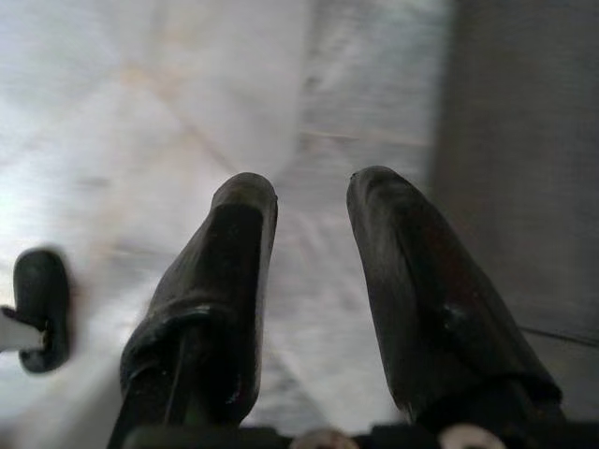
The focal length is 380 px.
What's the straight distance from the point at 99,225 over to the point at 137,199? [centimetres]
7.3

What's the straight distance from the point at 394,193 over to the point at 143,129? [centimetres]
63.2

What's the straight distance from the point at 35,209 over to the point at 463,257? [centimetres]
71.0

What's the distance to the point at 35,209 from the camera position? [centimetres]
61.4

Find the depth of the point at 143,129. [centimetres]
62.8

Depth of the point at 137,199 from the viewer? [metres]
0.628

